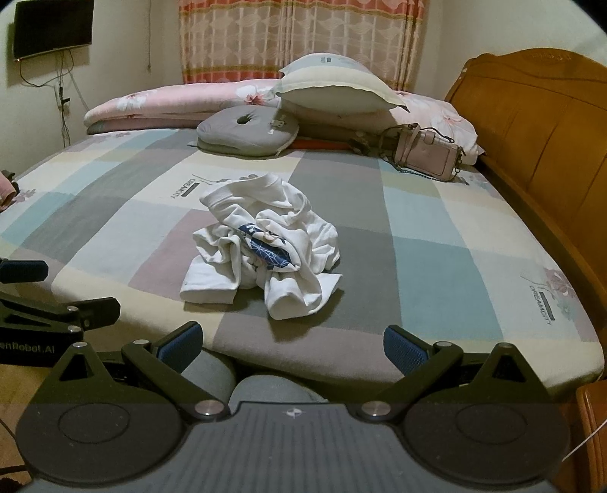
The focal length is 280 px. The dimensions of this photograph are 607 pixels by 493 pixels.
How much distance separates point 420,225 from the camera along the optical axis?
580mm

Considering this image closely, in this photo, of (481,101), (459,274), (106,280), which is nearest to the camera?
(106,280)

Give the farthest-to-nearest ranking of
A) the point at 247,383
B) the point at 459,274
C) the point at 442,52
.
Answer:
the point at 442,52 > the point at 459,274 > the point at 247,383

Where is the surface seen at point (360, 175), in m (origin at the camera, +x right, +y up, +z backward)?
(0.191, 0.246, -0.767)

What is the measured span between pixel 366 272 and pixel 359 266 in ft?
0.053

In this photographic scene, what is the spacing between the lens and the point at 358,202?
0.635m

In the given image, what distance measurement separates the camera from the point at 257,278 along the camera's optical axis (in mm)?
380

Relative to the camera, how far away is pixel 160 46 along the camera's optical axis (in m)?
2.044

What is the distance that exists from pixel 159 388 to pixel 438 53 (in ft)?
9.913

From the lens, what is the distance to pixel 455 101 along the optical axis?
1.333 metres

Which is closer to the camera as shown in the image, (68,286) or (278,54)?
(68,286)

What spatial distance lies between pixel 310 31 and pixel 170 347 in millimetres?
2814

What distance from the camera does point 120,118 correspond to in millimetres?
1107

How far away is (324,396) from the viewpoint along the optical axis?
0.343 meters

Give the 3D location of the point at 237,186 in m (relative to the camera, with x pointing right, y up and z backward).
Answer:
(-0.077, 0.103, -0.373)

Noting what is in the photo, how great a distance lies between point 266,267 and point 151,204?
1.257 ft

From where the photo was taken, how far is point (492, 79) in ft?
3.073

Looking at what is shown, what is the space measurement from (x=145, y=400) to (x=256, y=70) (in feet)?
9.413

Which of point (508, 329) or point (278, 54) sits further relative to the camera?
point (278, 54)

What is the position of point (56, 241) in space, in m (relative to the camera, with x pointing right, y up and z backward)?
(-0.524, 0.043, -0.462)

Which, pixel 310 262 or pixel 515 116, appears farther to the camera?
pixel 515 116

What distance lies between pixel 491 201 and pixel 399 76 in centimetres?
202.6

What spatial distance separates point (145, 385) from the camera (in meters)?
0.069
